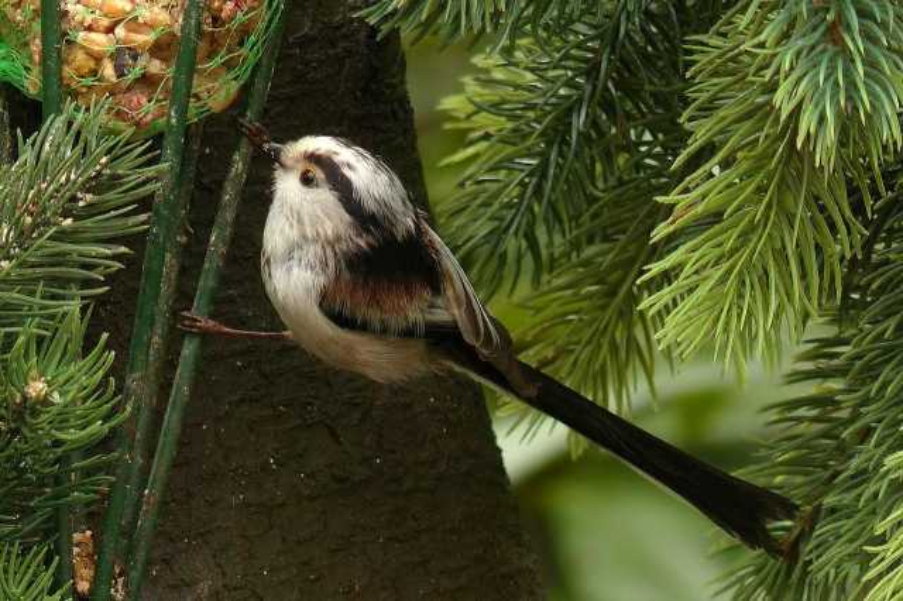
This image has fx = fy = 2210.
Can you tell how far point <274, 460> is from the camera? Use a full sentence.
The distance between the lens and point <274, 460> is 42 cm.
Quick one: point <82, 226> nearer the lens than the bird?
yes
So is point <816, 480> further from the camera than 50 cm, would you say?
no
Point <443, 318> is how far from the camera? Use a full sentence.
In this image, the depth of point <443, 318> is roughly 43 cm.
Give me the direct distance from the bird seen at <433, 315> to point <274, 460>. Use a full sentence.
The distance from the bird seen at <433, 315> to point <274, 460> is 4 cm.
